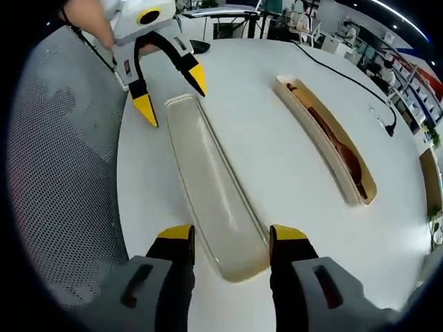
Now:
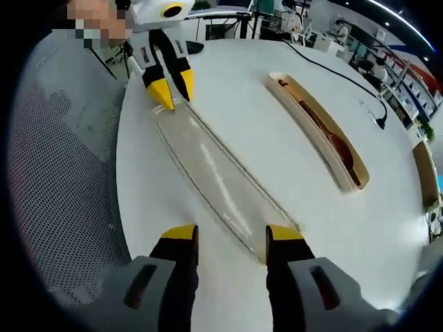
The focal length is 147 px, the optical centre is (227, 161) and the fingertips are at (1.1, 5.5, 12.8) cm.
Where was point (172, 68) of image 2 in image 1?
[179, 66]
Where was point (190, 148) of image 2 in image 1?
[190, 148]
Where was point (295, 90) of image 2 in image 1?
[304, 96]
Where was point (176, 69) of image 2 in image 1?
[183, 66]
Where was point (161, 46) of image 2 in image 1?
[161, 46]
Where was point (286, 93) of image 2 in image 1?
[294, 98]
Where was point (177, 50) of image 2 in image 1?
[179, 49]
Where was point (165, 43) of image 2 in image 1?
[164, 43]
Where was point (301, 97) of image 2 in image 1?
[310, 103]
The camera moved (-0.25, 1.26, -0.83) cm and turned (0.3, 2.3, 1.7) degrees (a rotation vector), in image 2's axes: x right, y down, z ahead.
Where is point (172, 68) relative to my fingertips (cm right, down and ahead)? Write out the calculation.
Same point in image 1: (179, 66)
Lens distortion: too large to triangulate
Estimated depth ≈ 17.2 cm
Right of the camera ≈ -8.2 cm
Down from the camera ≈ -13.7 cm
From the fingertips = (right, down, depth) − fingertips = (-8.2, -13.7, 17.2) − (1.1, 5.5, 12.8) = (-9.3, -19.2, 4.4) cm
If I closed now, would that point be between the fingertips? no
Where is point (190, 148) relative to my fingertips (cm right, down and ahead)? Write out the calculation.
Same point in image 1: (190, 148)
Lens distortion: too large to triangulate
Estimated depth ≈ 16.9 cm
Right of the camera ≈ -4.5 cm
Down from the camera ≈ -1.6 cm
From the fingertips = (right, down, depth) − fingertips = (-4.5, -1.6, 16.9) − (1.1, 5.5, 12.8) = (-5.6, -7.1, 4.1) cm
If I closed now, would that point be between the fingertips? no
